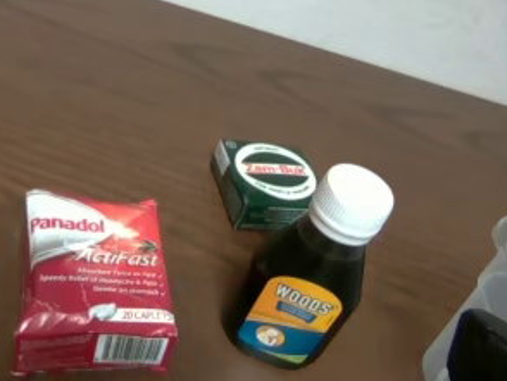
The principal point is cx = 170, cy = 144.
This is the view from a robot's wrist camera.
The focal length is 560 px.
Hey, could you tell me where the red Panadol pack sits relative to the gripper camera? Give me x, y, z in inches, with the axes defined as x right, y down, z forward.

(-1.3, 3.0, 9.4)

